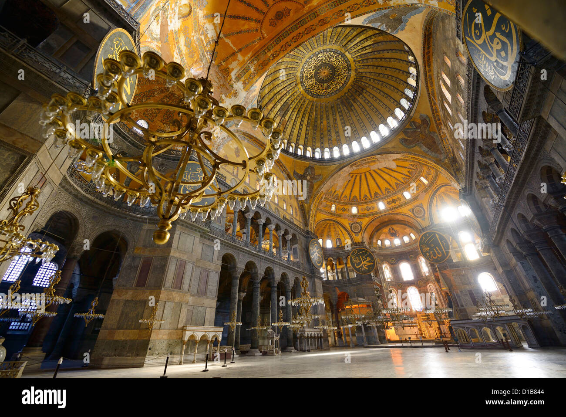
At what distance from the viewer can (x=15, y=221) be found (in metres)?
3.40

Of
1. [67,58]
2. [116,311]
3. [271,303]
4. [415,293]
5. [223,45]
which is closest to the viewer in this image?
[67,58]

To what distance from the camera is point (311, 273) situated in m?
17.2

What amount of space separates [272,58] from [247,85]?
169 centimetres

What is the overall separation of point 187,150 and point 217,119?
2.20 feet

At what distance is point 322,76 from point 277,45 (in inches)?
317

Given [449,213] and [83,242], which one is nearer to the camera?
[83,242]

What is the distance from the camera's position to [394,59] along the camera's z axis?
49.2 ft

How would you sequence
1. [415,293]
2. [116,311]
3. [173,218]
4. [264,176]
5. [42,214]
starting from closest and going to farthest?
1. [173,218]
2. [264,176]
3. [42,214]
4. [116,311]
5. [415,293]

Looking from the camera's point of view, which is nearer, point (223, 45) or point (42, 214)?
point (42, 214)

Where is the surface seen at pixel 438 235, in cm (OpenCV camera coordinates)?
(1115, 193, 1639)

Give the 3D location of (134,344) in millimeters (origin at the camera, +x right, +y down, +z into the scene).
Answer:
(-4735, 4312, 7285)

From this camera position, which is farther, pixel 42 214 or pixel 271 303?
pixel 271 303

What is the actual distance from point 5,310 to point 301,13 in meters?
14.5

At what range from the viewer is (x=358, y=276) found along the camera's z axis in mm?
20391

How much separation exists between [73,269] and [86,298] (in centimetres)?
603

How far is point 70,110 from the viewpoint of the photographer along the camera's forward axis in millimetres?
3102

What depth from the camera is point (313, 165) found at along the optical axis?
19.2 m

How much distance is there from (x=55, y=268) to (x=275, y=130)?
54.4 ft

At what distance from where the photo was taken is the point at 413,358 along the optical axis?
233 inches

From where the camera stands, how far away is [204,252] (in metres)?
10.2

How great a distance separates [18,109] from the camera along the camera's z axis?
4.61 metres

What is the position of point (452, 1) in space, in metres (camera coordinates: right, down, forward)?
(4.75, -5.78, 6.41)
